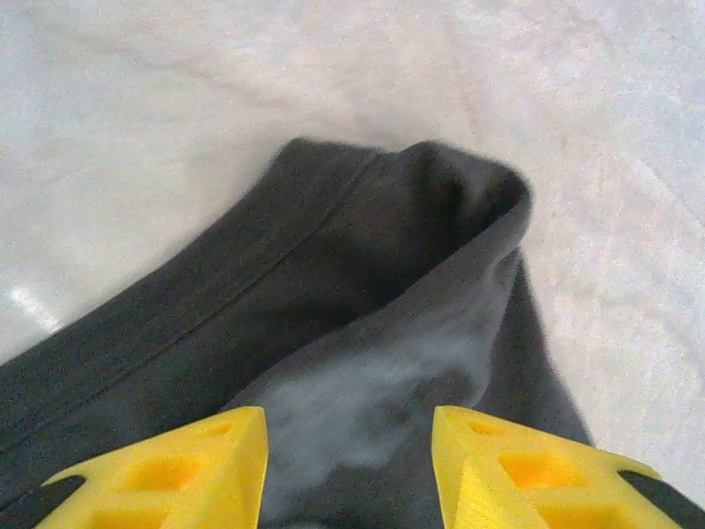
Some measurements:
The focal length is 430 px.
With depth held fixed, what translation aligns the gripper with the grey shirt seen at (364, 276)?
6 mm to the right; 3 mm up
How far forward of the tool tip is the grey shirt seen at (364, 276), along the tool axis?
Approximately 66 mm
